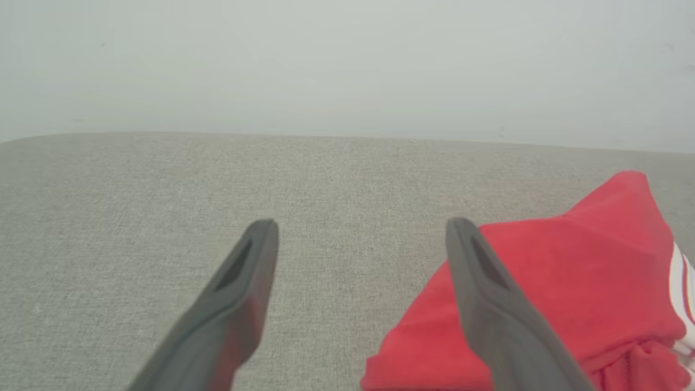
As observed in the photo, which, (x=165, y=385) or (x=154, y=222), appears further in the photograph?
(x=154, y=222)

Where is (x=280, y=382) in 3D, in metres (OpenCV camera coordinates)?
(-0.036, 0.098, 0.224)

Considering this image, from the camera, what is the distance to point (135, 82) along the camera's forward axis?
602mm

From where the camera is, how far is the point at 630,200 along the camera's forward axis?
0.829 feet

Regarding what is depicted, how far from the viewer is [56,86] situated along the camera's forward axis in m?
0.604

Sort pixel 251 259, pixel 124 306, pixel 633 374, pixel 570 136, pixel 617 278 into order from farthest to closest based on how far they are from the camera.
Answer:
pixel 570 136 → pixel 124 306 → pixel 617 278 → pixel 633 374 → pixel 251 259

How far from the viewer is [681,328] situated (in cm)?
18.4

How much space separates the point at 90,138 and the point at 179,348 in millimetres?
474

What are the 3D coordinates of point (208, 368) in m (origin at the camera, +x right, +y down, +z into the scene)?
(-0.022, 0.027, 0.068)

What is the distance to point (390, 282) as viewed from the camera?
0.282 metres

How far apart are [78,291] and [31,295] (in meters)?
0.027

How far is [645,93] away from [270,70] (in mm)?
570

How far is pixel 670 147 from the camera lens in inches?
26.69

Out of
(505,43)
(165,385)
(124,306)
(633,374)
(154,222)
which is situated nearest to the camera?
(165,385)

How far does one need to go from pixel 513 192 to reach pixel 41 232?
37.9 centimetres

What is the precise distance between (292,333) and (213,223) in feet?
0.397

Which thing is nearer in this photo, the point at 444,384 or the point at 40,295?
the point at 444,384

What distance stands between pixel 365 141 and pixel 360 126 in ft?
0.552

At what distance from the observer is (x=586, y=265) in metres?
0.202

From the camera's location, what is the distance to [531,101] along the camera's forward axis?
0.629m

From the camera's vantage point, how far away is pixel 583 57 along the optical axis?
59.4 centimetres

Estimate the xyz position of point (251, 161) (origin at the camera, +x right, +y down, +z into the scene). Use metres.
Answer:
(-0.094, -0.033, 0.420)
